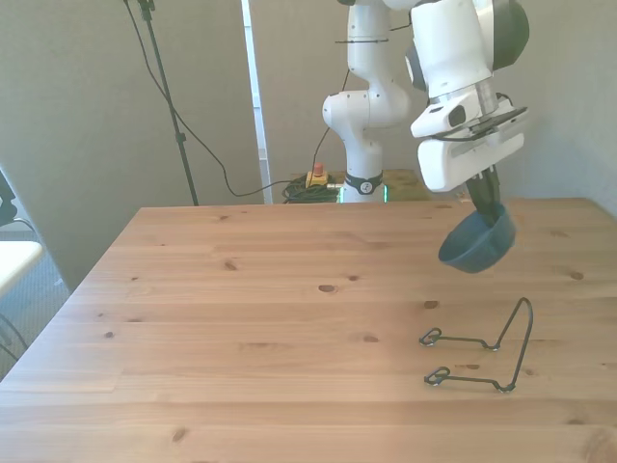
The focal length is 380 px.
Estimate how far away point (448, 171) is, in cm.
52.0
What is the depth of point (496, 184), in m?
0.584
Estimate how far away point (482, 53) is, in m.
0.509
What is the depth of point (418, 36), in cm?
51.6
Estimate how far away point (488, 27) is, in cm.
55.3
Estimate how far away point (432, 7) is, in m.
0.490
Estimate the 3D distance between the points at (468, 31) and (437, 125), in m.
0.125
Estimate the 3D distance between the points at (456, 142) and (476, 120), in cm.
4.4
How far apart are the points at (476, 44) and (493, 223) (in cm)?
25.9
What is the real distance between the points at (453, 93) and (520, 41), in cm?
15.0
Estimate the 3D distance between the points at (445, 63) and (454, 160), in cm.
12.9
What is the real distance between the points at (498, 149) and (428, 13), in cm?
22.1
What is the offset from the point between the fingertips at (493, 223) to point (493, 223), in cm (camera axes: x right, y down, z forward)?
-0.5, 0.0, -1.1
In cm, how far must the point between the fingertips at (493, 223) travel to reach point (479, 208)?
3.5
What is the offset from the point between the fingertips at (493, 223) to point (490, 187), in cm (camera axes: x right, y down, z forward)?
-1.5, -5.4, -2.2
